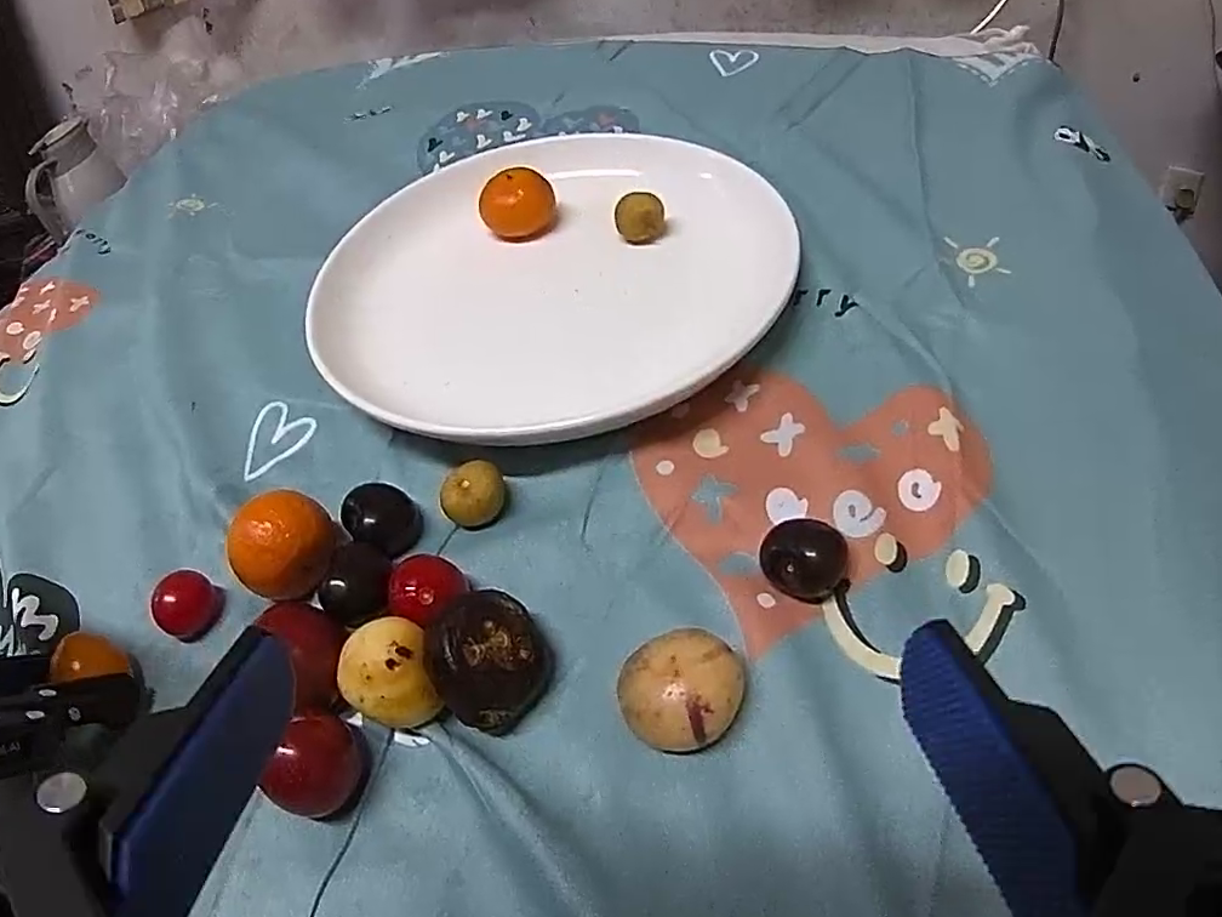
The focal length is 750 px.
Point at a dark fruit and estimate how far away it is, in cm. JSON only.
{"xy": [804, 557], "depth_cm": 25.1}
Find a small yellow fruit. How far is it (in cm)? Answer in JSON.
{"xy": [474, 490], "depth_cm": 29.4}
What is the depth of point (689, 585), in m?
0.27
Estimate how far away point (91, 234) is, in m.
0.56
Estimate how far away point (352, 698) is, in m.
0.23
